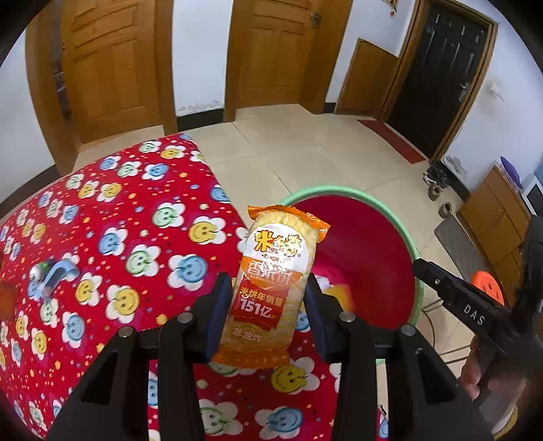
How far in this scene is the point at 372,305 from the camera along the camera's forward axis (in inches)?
12.60

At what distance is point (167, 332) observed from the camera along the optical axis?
6.2 centimetres

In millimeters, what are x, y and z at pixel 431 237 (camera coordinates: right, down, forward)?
(1027, 81, 1024)

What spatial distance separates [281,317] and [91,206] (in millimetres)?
269

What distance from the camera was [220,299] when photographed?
0.087m

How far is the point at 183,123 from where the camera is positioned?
1242mm

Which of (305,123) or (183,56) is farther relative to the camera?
(305,123)

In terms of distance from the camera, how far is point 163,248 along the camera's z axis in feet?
0.610

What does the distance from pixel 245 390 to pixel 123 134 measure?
1.781 meters

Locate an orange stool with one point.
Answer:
(487, 288)

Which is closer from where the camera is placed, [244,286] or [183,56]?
[244,286]

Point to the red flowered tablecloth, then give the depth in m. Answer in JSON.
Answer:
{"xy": [135, 237], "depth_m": 0.187}

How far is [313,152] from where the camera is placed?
1326 millimetres

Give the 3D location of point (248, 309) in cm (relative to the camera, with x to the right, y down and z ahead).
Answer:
(-1.0, 4.2, 9.6)

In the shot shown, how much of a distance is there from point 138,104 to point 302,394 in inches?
67.49

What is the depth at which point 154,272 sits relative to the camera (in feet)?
0.553

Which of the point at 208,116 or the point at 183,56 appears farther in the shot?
the point at 208,116

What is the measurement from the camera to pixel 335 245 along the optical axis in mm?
379

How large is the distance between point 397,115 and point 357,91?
2.205ft
